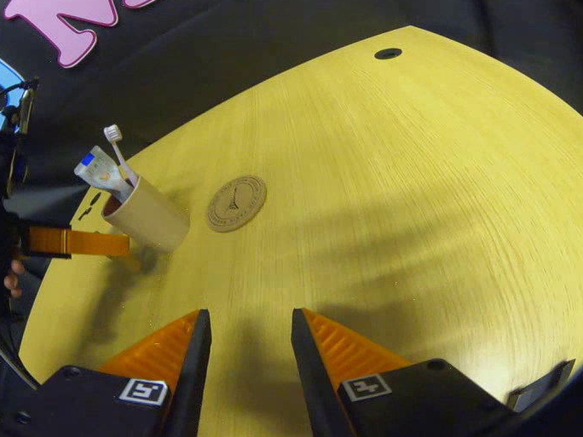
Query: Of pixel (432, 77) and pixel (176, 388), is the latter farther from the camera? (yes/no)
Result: No.
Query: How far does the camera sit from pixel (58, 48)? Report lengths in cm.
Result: The camera is 29.9 cm from pixel (58, 48).
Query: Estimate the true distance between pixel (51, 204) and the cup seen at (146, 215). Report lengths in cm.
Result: approx 76.1 cm
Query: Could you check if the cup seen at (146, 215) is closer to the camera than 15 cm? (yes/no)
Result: No.
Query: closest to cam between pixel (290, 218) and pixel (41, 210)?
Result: It looks like pixel (290, 218) is nearer.
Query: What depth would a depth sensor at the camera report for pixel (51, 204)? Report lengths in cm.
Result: That's 68.7 cm.
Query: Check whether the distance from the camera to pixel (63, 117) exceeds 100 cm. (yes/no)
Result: No.
